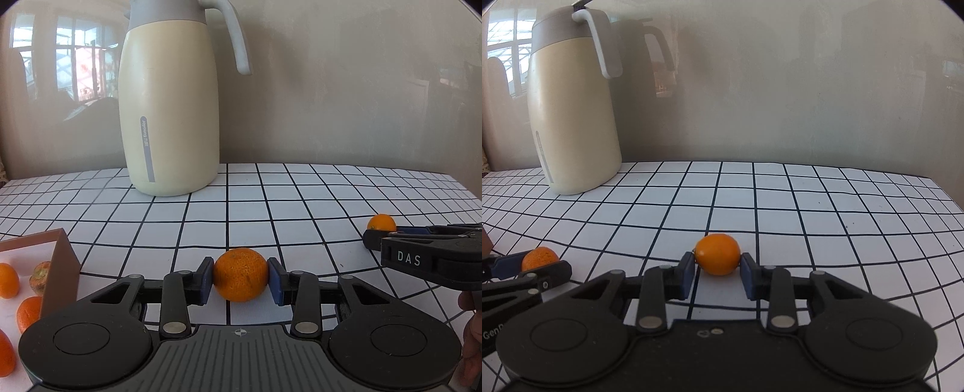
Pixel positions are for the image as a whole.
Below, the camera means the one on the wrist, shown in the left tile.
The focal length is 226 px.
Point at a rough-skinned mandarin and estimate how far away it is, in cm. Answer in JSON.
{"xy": [240, 275], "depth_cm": 12.9}
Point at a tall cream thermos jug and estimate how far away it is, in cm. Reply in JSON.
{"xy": [169, 99], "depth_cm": 21.5}
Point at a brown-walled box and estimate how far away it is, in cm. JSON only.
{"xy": [62, 265], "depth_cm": 13.0}
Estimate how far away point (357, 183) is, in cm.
32.0
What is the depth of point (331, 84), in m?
0.330
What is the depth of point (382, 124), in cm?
36.6
